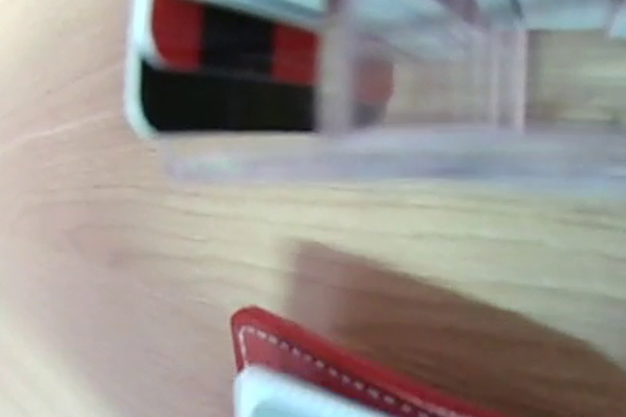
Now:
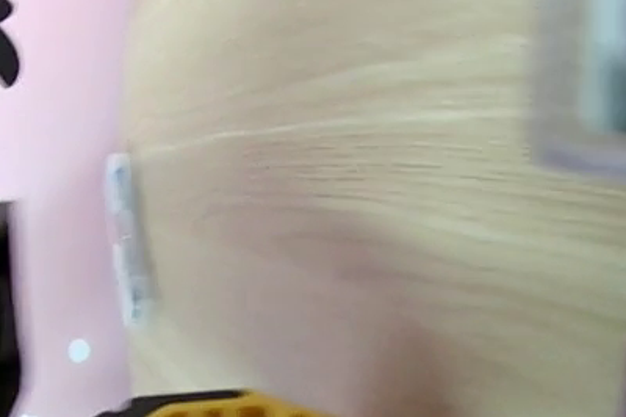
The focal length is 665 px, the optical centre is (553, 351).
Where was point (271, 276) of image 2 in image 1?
[66, 270]
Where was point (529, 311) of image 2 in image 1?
[244, 277]
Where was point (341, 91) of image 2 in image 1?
[109, 85]
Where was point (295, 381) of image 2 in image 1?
[91, 371]
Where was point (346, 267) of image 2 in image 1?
[116, 253]
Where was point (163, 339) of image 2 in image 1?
out of view
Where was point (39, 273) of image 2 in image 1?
out of view
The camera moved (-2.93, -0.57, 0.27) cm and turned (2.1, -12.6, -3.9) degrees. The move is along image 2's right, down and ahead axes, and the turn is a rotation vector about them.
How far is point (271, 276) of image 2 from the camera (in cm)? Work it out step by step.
In image 1: (66, 270)
Lens distortion: too large to triangulate
Depth ≈ 21.7 cm
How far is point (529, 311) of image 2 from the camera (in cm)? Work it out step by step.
In image 1: (244, 277)
Lens distortion: too large to triangulate
Depth ≈ 13.3 cm
